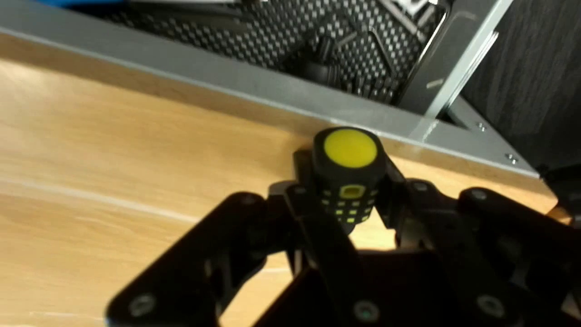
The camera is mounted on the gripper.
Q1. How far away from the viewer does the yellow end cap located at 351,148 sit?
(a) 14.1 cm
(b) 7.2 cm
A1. (a) 14.1 cm

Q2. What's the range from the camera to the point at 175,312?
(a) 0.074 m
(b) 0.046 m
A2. (a) 0.074 m

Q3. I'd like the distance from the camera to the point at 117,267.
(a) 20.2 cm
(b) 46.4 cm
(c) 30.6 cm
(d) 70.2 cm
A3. (a) 20.2 cm

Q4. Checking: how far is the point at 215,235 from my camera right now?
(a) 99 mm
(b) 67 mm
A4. (a) 99 mm

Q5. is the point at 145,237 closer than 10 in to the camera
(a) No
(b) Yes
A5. (b) Yes

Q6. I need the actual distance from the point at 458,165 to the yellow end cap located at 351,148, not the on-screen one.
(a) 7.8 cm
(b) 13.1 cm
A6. (a) 7.8 cm

